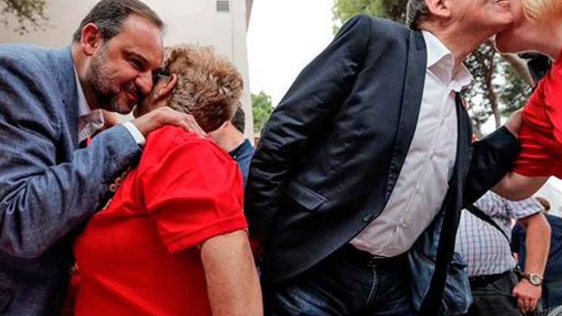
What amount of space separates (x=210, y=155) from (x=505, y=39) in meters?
1.28

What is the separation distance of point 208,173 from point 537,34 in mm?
1271

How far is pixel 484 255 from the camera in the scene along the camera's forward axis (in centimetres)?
359

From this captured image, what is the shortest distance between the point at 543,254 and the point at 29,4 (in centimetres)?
1432

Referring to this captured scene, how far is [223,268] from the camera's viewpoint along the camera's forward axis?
1333mm

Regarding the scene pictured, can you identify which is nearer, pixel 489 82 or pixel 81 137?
pixel 81 137

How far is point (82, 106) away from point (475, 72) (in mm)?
15928

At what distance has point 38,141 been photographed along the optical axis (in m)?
1.39

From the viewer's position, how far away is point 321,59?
6.19 feet

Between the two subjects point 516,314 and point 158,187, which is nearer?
point 158,187

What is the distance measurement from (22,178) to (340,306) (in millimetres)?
1083

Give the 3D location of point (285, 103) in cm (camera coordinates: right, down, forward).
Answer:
(2, -17, 184)

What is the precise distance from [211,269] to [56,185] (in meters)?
0.41

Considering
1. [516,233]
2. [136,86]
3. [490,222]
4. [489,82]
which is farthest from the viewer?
[489,82]

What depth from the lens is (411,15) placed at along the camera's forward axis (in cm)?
232

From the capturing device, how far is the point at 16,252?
133 centimetres

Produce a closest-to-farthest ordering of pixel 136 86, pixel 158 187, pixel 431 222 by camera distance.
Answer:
1. pixel 158 187
2. pixel 136 86
3. pixel 431 222

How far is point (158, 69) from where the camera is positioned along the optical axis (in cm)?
178

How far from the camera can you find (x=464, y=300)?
244 cm

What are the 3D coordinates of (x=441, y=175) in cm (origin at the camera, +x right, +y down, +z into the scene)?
(54, 6, 197)

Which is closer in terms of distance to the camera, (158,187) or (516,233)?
(158,187)

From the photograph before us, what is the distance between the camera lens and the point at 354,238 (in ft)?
6.22

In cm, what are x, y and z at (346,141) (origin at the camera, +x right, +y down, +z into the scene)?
(21, -5, 184)
